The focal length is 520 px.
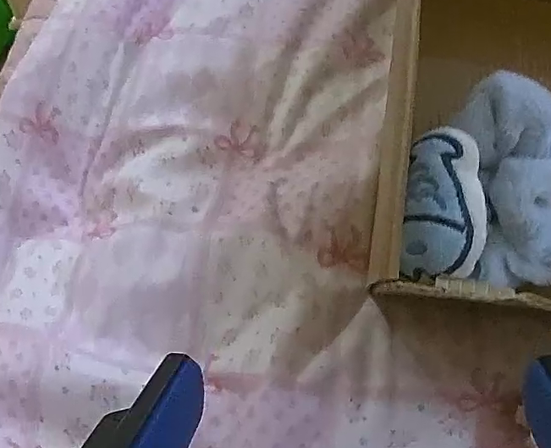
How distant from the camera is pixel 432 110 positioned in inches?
9.82

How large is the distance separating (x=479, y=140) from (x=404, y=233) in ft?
0.165

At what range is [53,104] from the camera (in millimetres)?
278

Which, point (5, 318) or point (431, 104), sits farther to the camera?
point (431, 104)

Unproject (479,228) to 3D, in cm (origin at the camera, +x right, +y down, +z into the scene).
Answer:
(7.8, 0.2, 19.0)

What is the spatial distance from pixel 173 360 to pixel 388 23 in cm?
26.2

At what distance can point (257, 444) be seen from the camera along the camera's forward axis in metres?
0.195

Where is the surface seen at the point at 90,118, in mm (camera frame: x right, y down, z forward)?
(-108, -60, 284)

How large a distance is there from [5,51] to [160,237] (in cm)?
100.2

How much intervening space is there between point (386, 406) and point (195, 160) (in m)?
0.151

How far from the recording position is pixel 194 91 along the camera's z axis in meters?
0.281

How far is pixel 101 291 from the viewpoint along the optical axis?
23.0cm

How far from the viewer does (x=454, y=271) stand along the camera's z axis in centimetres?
19.1

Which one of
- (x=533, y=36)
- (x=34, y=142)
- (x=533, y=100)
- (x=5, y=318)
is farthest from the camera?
(x=34, y=142)

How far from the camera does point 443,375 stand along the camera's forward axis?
0.207 meters

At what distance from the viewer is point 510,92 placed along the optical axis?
19.1 cm

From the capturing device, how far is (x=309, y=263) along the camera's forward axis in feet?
0.756

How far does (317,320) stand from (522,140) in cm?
11.4

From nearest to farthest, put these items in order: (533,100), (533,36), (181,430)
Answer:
(181,430) → (533,100) → (533,36)

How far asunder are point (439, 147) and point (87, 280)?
0.167m

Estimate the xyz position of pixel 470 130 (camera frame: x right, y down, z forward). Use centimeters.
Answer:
(7.9, -3.9, 20.2)

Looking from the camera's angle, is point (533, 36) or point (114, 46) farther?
point (114, 46)

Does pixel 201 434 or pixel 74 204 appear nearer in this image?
pixel 201 434
